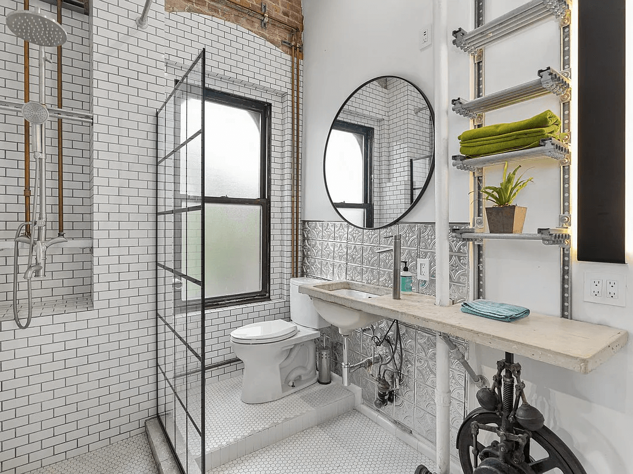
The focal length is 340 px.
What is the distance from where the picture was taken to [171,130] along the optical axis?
1941 mm

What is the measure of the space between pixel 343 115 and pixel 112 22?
1.60 metres

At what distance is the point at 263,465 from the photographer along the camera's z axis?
1881 millimetres

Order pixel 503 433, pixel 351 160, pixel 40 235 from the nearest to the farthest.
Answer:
pixel 503 433 → pixel 40 235 → pixel 351 160

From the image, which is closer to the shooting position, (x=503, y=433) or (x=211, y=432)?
(x=503, y=433)

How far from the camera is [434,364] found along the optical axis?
6.30 ft

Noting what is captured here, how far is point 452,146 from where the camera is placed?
1835mm

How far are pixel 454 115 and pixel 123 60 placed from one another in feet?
6.68

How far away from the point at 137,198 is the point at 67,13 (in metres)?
1.25

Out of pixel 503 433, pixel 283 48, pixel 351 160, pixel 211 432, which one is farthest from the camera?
pixel 283 48

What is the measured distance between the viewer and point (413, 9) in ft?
6.66

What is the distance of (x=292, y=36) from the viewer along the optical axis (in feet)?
9.79

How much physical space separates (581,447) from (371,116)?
204cm

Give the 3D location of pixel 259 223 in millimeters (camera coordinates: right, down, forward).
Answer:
(-500, -122, 2929)

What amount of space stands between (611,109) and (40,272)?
2650mm

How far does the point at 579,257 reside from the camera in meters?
1.37

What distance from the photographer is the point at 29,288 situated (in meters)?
1.71

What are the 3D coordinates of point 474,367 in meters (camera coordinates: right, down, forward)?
(0.79, 0.66, 1.72)

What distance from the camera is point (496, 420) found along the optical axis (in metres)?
1.40

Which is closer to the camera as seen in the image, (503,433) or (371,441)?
(503,433)

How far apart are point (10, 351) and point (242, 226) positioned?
5.36 feet

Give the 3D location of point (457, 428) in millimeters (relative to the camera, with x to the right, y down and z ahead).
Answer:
(745, 1017, 1816)

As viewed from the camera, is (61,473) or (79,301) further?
(79,301)
